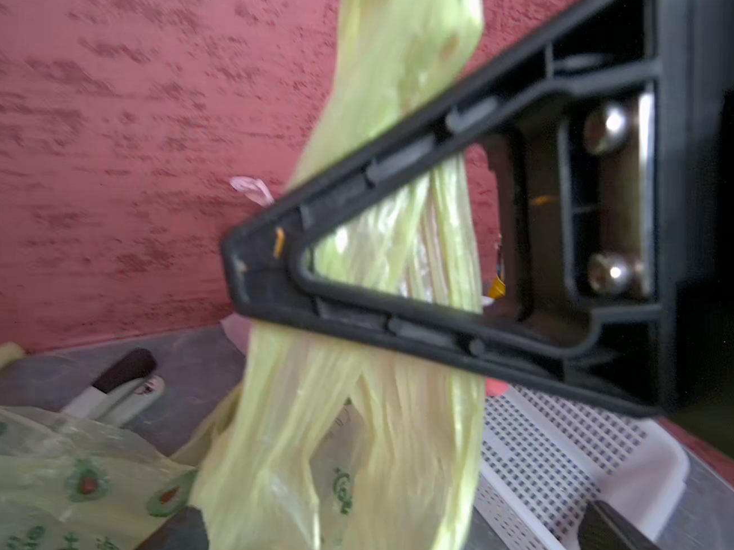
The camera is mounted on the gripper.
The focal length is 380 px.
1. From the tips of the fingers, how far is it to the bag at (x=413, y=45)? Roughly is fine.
0.10 m away.
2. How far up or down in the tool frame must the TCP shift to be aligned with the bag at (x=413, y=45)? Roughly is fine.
Move the gripper 0.10 m up.
